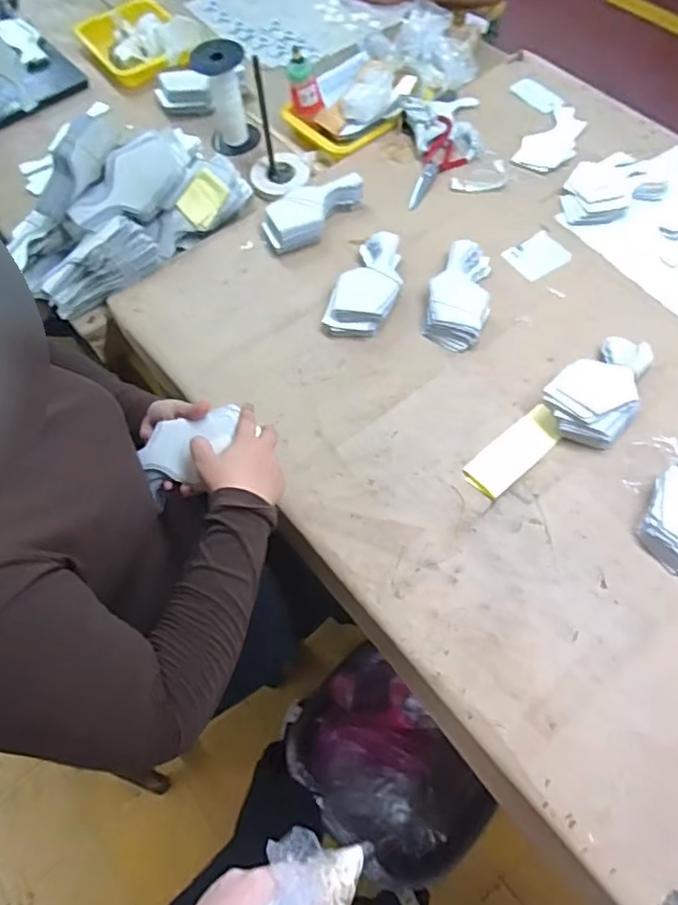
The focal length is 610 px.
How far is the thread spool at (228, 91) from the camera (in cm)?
112.6
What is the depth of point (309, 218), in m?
0.99
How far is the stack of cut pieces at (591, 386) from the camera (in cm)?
82.2
